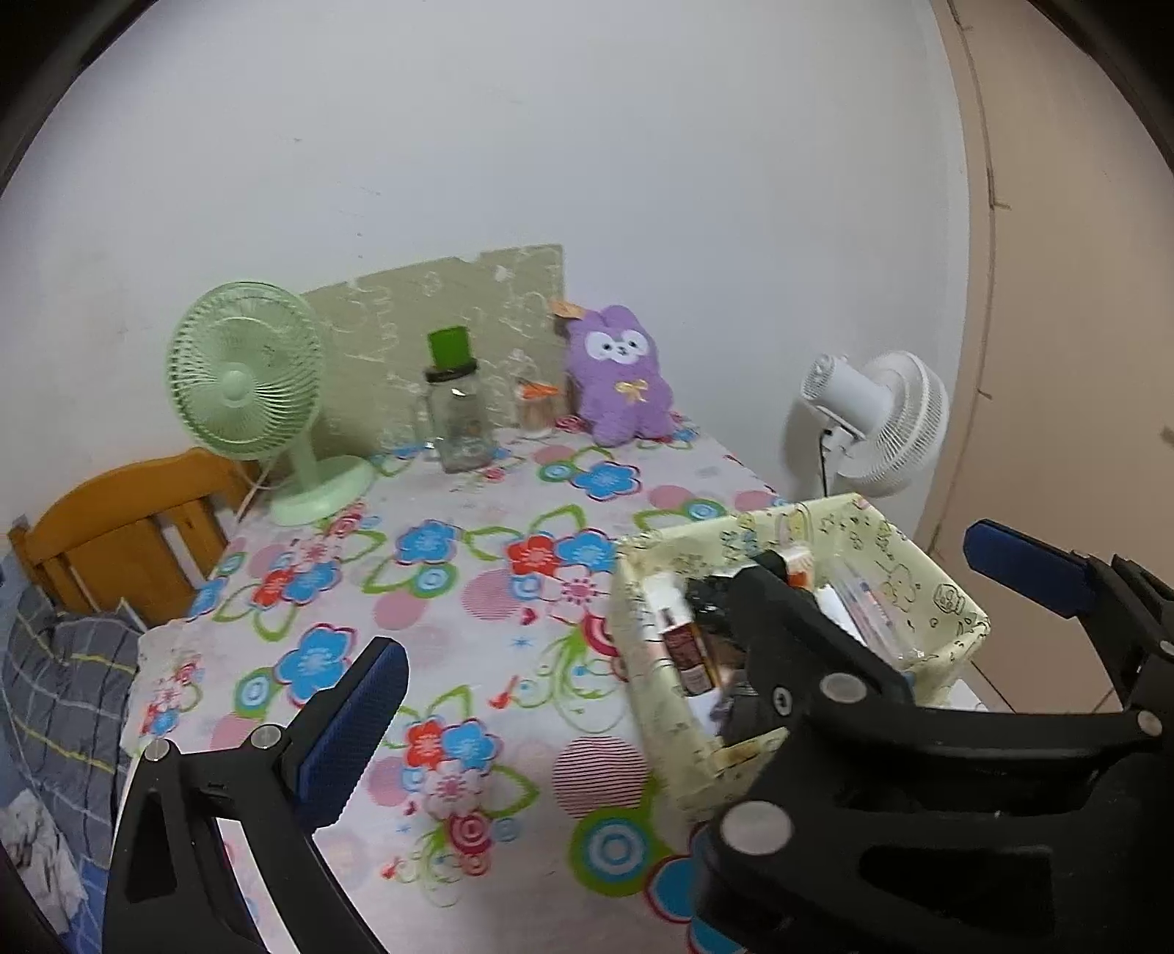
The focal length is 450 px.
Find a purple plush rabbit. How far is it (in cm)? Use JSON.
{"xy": [625, 398], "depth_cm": 60.1}
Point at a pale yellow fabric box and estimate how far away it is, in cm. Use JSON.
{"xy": [703, 773], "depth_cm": 15.3}
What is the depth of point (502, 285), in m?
0.609
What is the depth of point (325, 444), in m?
0.647
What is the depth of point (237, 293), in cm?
32.4
